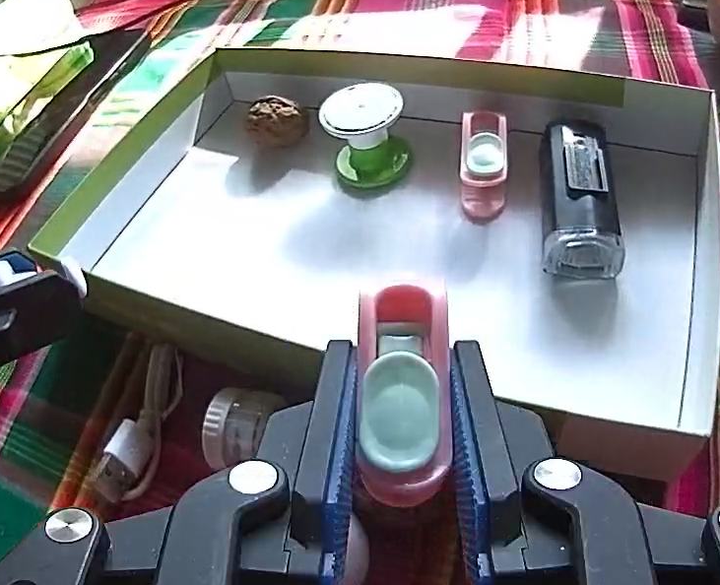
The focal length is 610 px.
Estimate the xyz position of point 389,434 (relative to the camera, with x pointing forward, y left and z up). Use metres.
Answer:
(0.109, -0.005, -0.026)

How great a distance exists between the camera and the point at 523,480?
82 mm

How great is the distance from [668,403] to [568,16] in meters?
0.243

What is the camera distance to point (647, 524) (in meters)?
0.073

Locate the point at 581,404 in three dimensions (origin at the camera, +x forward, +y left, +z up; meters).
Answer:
(0.176, -0.067, -0.036)

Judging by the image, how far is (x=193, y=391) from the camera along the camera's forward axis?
209 mm

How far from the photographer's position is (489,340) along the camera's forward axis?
0.197 m

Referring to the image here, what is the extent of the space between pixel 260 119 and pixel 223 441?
15.1cm

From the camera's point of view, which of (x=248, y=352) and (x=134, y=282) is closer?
(x=248, y=352)

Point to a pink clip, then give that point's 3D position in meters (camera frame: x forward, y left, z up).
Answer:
[400,403], at (0.111, -0.007, -0.021)

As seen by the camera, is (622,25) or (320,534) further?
(622,25)

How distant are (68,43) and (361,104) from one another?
0.856 ft

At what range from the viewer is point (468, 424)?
0.317ft

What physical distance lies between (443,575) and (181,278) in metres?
0.152

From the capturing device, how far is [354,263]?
0.228 meters

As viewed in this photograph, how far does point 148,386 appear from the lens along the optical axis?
20.2 centimetres

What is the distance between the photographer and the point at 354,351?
0.118m

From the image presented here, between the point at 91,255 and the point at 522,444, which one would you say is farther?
the point at 91,255
